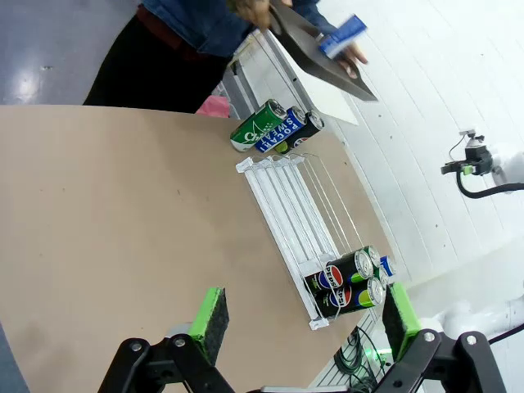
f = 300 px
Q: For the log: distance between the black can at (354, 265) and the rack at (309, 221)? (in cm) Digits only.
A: 21.7
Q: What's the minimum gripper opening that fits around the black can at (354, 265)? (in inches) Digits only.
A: 1.9
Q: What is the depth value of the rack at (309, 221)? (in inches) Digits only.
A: 28.3
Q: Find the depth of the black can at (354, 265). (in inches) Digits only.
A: 20.4
